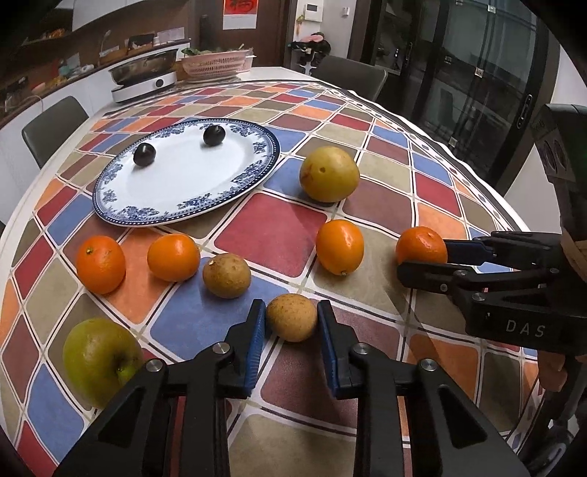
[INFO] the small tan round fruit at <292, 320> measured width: 2.5 centimeters
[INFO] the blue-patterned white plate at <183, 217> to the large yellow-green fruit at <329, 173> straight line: 11.2 centimeters
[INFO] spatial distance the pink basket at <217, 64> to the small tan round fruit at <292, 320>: 75.7 centimeters
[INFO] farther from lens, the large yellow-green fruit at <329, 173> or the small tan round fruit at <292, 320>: The large yellow-green fruit
